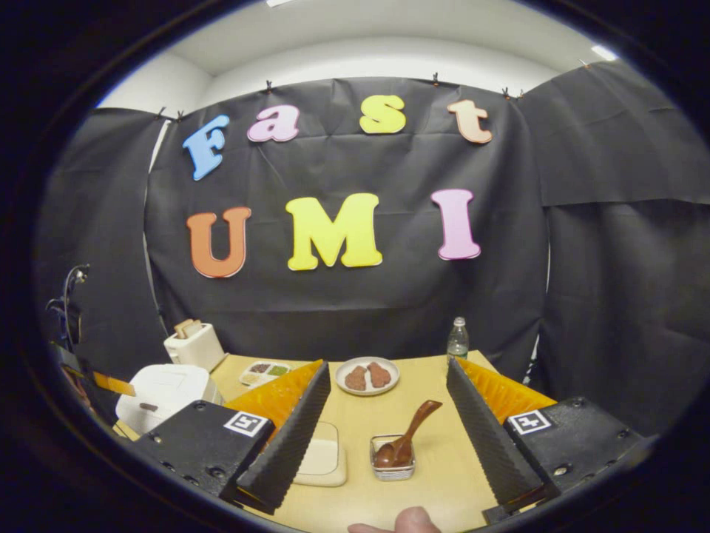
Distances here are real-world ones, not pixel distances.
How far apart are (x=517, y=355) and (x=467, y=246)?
2.259 ft

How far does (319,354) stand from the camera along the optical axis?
0.915 meters

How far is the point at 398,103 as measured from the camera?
2.829 ft

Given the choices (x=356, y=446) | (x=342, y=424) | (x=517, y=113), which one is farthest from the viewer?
(x=517, y=113)

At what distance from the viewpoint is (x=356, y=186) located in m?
0.898

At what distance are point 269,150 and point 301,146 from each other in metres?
0.145

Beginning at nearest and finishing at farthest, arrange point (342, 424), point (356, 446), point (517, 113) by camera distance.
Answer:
point (356, 446) < point (342, 424) < point (517, 113)

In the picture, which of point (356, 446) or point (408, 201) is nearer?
point (356, 446)

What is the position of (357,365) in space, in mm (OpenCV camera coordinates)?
(1, 385, 754)

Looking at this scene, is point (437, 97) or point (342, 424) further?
point (437, 97)

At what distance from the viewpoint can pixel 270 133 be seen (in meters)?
0.866

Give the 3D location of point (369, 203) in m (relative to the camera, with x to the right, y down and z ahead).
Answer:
(0.052, -0.277, 0.898)

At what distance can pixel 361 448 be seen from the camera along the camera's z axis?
0.376 m

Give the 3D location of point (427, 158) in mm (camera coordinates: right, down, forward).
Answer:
(290, -524, 874)

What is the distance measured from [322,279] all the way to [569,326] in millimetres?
1101

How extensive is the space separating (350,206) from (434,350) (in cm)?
75.7

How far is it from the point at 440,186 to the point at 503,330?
78.2 centimetres

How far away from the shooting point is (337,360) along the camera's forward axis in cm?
91.5

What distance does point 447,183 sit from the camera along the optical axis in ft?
2.885

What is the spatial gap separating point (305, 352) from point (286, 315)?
192 mm

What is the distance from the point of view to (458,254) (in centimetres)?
87.9

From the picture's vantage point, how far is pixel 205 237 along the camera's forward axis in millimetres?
880

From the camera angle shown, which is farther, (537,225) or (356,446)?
(537,225)
